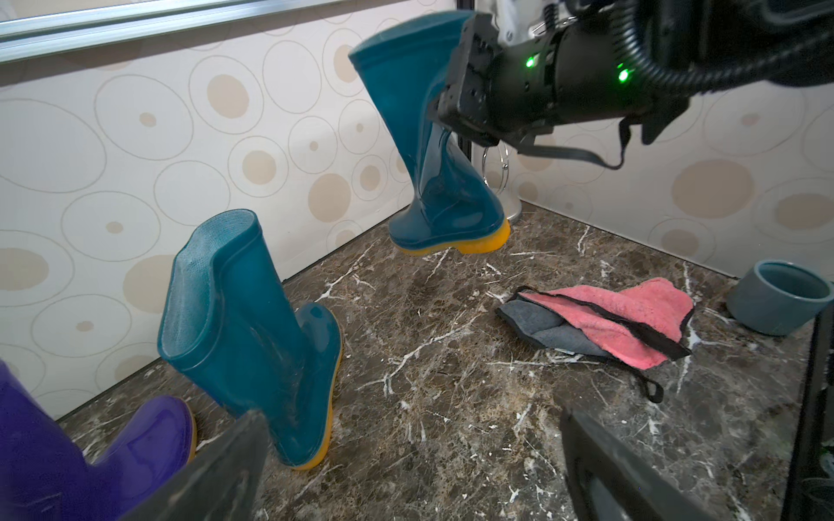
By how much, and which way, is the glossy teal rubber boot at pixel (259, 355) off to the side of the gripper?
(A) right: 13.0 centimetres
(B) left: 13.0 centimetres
B
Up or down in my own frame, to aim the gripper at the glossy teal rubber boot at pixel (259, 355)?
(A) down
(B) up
A
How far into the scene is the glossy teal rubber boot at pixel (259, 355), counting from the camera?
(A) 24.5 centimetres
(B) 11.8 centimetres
A
